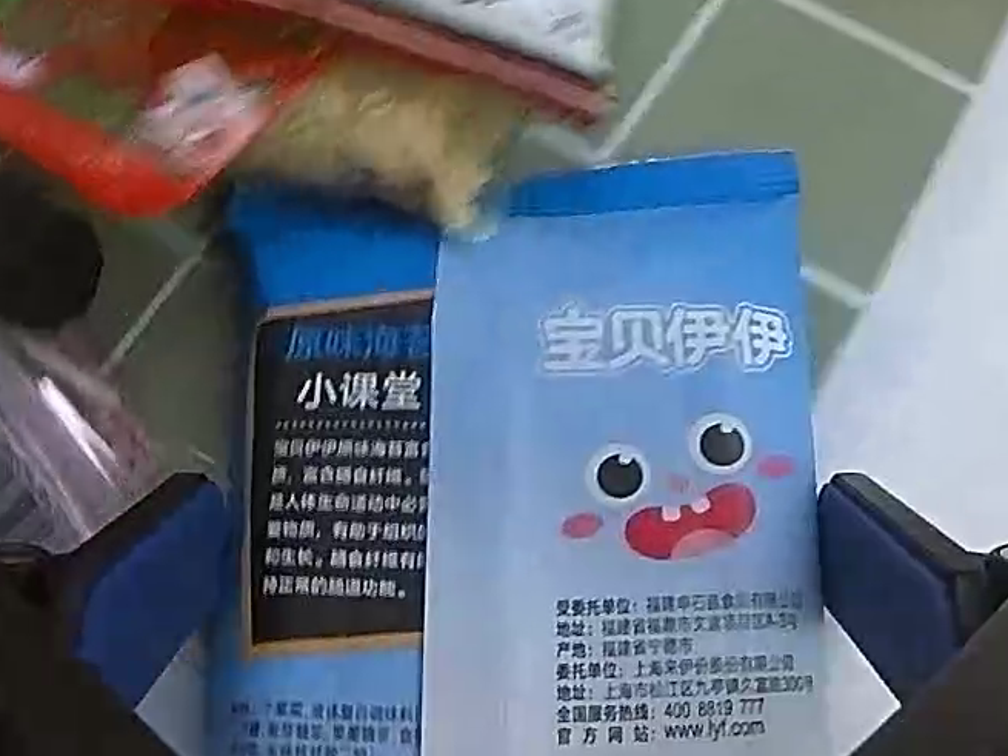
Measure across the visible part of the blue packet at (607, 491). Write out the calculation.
Real span ≈ 6.8 cm
Edge pixels: (248, 509), (814, 481)
Apparent span = √((814 − 248)² + (509 − 481)²) = 567 px
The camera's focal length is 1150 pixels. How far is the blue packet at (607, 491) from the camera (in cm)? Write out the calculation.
Depth = focal length × real span ÷ apparent span = 1150 × 6.8 ÷ 567 = 13.8 cm
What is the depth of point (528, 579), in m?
0.128
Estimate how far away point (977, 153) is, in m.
0.186
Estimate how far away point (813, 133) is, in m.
0.189
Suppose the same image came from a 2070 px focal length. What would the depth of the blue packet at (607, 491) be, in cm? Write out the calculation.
Depth = focal length × real span ÷ apparent span = 2070 × 6.8 ÷ 567 = 24.8 cm
